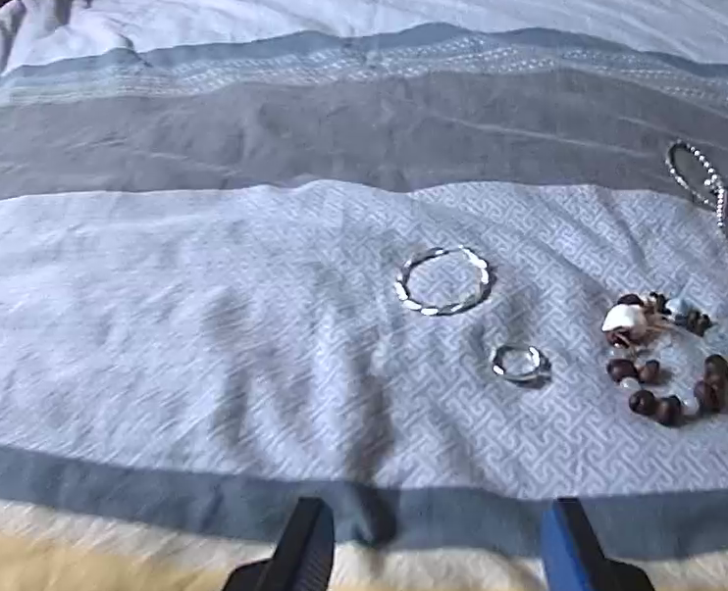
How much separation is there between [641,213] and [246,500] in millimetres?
234

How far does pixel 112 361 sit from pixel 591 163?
26.8cm

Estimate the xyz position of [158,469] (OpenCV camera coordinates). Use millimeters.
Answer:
(-74, 60, 198)

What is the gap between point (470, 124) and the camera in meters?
0.358

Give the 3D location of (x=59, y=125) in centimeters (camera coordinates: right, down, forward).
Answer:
(-24.6, -13.9, 42.6)

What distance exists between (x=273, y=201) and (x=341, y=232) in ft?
0.165

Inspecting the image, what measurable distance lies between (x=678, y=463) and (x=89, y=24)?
2.575ft

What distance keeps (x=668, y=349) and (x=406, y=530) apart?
0.129 meters

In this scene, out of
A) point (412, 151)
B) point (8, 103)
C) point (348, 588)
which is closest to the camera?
point (348, 588)

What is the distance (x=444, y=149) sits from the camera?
33.8cm

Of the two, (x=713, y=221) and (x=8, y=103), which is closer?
(x=713, y=221)

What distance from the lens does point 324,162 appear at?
340mm

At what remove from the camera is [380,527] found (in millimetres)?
178

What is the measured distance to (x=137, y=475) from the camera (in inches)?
7.73

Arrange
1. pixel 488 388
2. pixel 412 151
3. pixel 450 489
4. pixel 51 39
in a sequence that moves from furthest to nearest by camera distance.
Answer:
pixel 51 39 → pixel 412 151 → pixel 488 388 → pixel 450 489

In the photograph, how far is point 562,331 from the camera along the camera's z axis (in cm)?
23.1

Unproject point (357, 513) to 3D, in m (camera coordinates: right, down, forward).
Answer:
(-0.003, 0.068, 0.182)

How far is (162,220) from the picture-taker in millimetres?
310

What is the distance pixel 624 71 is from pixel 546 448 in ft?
1.186

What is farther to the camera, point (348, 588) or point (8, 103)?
point (8, 103)

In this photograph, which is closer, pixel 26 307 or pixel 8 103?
pixel 26 307

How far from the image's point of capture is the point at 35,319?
260mm

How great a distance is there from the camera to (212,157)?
0.357 m
